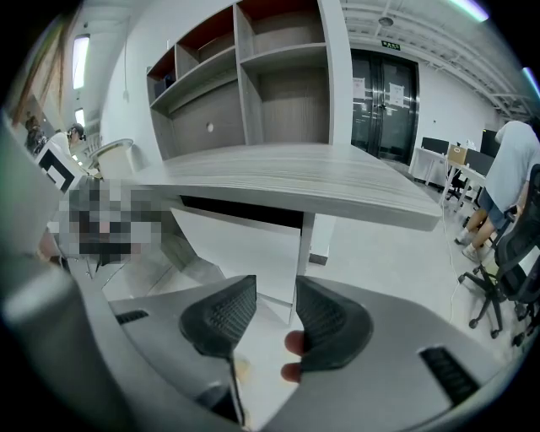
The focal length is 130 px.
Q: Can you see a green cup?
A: no
